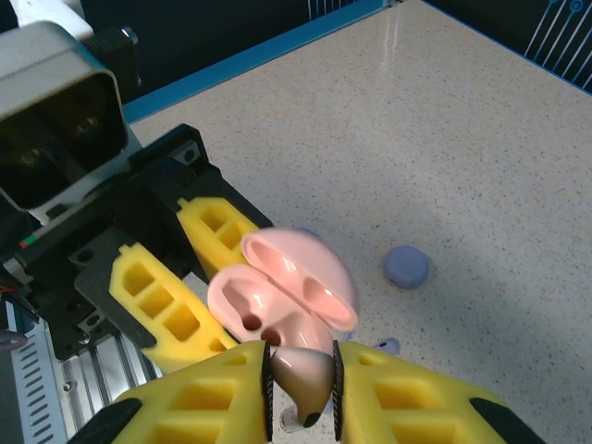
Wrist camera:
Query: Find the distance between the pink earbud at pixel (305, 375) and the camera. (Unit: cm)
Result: 8.2cm
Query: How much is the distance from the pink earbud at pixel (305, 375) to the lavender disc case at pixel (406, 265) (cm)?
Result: 34.5cm
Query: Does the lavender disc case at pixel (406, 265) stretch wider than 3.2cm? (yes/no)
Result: yes
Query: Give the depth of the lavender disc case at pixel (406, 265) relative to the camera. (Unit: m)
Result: 0.405m
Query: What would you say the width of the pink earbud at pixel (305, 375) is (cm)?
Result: 1.2cm
